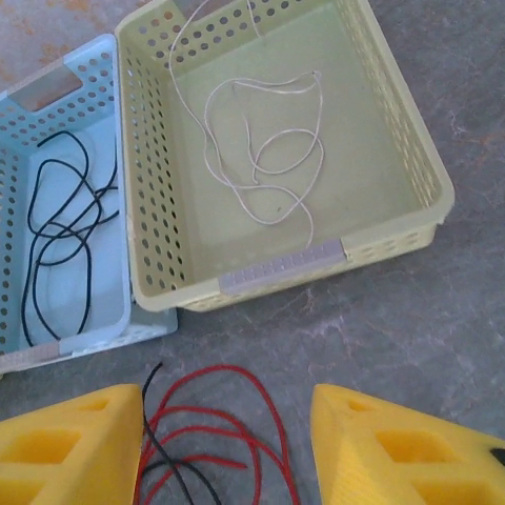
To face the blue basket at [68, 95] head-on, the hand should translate 17.1 cm to the left and 2.9 cm up.
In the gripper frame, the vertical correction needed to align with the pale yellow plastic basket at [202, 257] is 9.5 cm down.
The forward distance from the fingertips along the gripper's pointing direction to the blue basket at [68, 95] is 40.4 cm.
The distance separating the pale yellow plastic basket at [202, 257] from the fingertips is 27.6 cm.
